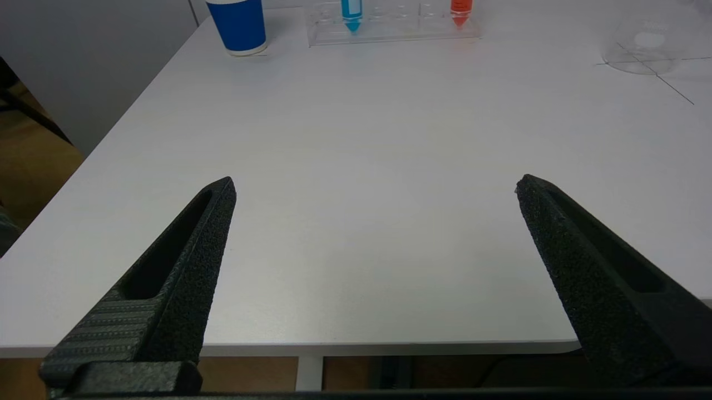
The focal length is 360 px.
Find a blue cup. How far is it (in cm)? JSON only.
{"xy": [238, 17], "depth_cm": 46.2}
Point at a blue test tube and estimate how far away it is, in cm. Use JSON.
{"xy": [352, 17], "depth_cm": 50.7}
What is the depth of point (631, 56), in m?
0.419
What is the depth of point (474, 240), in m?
0.263
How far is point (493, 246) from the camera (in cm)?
25.8
